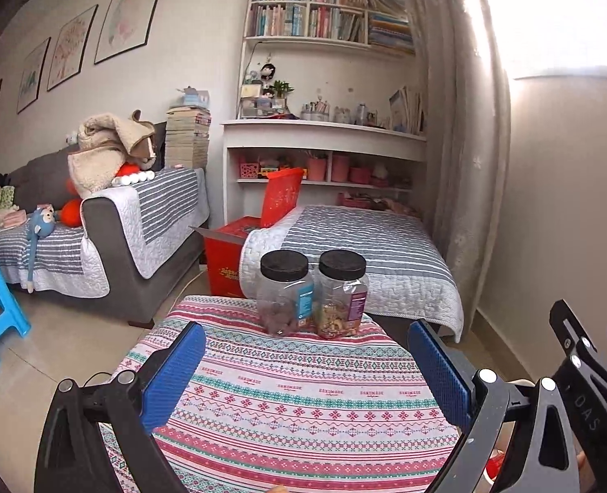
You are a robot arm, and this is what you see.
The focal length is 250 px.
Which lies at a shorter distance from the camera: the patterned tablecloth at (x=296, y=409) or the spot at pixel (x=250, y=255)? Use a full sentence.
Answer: Comparing the patterned tablecloth at (x=296, y=409) and the spot at pixel (x=250, y=255), the smaller distance from the camera belongs to the patterned tablecloth at (x=296, y=409).
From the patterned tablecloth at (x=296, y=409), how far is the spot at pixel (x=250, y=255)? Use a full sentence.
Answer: The vector from the patterned tablecloth at (x=296, y=409) to the spot at pixel (x=250, y=255) has a length of 0.396 m.
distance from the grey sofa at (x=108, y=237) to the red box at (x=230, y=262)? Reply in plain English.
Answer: Straight-line distance, the grey sofa at (x=108, y=237) to the red box at (x=230, y=262): 0.473 m.
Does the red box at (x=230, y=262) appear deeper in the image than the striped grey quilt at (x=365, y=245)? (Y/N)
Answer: Y
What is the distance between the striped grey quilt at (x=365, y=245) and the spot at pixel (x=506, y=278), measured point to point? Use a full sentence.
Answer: The real-world distance between the striped grey quilt at (x=365, y=245) and the spot at pixel (x=506, y=278) is approximately 0.612 m.
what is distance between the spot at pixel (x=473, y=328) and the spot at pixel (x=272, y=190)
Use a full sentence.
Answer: The spot at pixel (x=473, y=328) and the spot at pixel (x=272, y=190) are 0.983 m apart.
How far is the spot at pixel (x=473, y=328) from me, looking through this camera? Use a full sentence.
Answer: The spot at pixel (x=473, y=328) is at a depth of 0.854 m.
